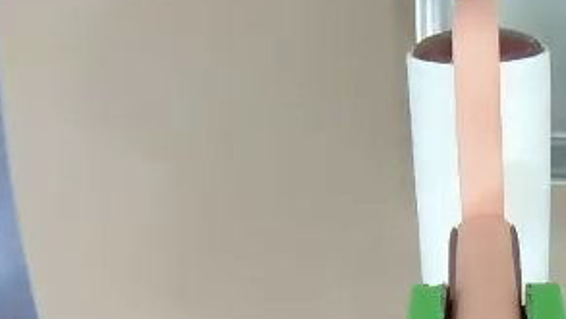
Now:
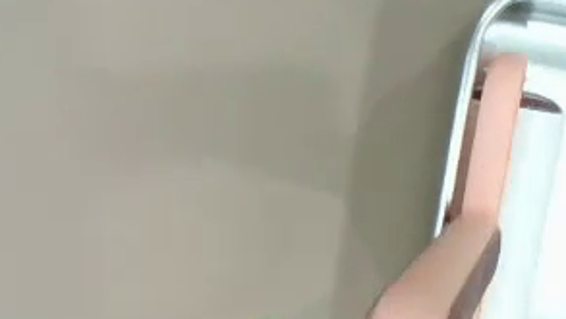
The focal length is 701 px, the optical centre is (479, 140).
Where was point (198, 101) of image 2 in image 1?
out of view
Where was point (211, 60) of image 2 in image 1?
out of view
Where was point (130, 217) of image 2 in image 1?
[258, 43]
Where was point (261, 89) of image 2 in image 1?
out of view
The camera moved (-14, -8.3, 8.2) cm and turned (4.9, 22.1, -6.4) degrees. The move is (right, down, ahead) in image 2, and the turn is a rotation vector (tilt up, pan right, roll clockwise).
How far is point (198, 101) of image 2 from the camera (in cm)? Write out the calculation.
Same point in image 1: out of view, so can't triangulate
Depth by eye ~ 26.5 cm
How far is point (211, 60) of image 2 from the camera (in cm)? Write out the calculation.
Same point in image 1: out of view, so can't triangulate
Depth by eye ~ 26.4 cm
